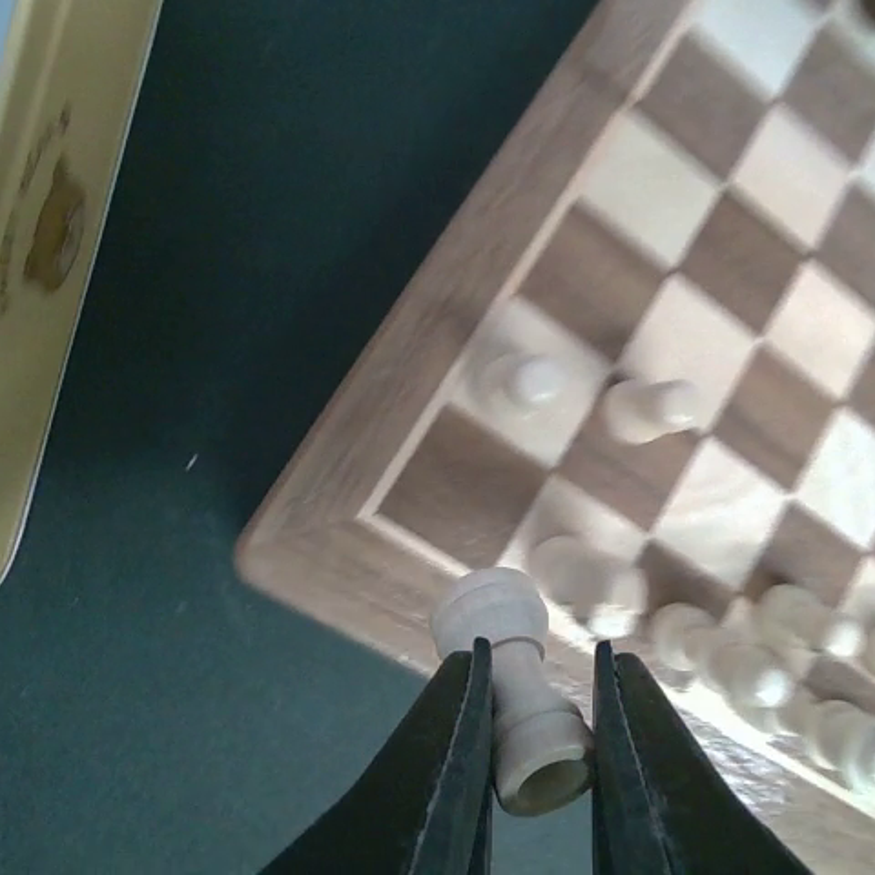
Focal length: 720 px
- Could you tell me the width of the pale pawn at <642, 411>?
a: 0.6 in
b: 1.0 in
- a: 0.6 in
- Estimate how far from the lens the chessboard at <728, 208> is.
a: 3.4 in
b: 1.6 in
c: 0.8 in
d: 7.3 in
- d: 7.3 in
